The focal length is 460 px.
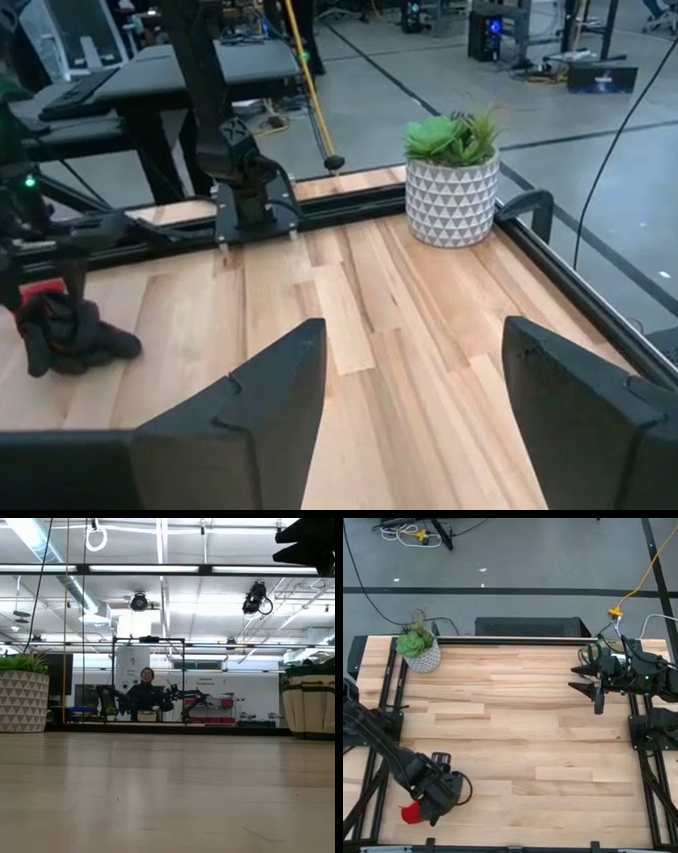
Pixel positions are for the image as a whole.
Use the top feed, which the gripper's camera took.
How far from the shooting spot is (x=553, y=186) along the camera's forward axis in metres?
2.584

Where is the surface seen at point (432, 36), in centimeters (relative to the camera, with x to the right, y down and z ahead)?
(135.8, -314.0, 648.3)

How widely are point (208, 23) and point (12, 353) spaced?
0.464 m

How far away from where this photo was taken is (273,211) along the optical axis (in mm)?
737

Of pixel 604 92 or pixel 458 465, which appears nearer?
pixel 458 465

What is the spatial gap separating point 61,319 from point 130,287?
13.2 cm

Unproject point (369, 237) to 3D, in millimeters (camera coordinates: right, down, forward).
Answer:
(48, -27, 705)

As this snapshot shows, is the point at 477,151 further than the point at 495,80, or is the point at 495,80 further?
the point at 495,80

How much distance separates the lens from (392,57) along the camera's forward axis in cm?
572.8

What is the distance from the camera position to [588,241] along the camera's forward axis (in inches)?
82.33

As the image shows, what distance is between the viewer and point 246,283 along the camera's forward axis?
64.4cm

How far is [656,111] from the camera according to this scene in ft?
11.097

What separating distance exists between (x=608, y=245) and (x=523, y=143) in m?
1.323

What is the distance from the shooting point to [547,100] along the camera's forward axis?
385.4 centimetres

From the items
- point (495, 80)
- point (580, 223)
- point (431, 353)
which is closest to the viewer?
point (431, 353)

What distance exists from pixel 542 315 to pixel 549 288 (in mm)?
53

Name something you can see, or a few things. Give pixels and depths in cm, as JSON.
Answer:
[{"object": "pot", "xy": [452, 202], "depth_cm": 61.4}]

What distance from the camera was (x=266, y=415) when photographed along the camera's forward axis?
6.3cm
